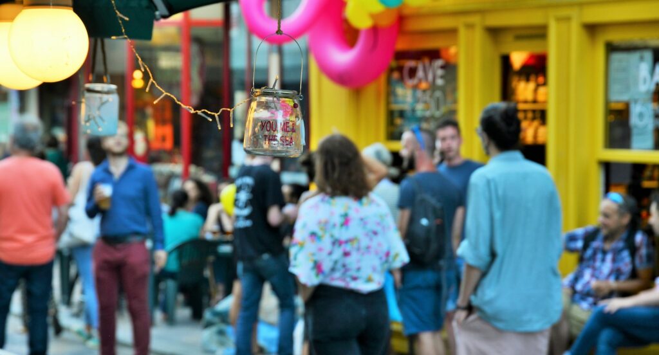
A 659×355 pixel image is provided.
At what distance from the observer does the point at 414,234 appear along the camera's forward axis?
6.69 meters

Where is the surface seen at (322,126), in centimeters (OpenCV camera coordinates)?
(-7, -48, 923)

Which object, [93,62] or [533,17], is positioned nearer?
[93,62]

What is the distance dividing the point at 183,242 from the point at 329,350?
4.09 metres

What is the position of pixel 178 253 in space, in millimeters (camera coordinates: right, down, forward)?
(-1377, 696, 9062)

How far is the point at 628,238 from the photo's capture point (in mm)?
6738

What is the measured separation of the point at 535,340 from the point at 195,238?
4.68 metres

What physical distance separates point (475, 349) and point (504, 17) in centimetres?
324

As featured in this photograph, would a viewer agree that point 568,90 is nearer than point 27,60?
No

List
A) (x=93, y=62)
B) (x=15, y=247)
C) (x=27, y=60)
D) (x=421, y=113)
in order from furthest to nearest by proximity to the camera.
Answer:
1. (x=421, y=113)
2. (x=15, y=247)
3. (x=93, y=62)
4. (x=27, y=60)

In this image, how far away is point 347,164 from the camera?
216 inches

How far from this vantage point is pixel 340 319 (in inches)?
204

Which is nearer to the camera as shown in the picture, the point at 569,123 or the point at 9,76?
the point at 9,76

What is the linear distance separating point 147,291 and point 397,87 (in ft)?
9.63

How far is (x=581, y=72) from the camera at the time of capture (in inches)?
286

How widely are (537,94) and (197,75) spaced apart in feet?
18.4

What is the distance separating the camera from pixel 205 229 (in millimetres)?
9492

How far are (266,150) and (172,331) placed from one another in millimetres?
6087

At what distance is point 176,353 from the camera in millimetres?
8383

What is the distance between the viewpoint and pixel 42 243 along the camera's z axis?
7.29m

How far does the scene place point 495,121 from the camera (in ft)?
17.5

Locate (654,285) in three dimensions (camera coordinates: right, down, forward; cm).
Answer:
(221, 74, 675)

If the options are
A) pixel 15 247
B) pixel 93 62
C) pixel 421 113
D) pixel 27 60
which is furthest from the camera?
pixel 421 113
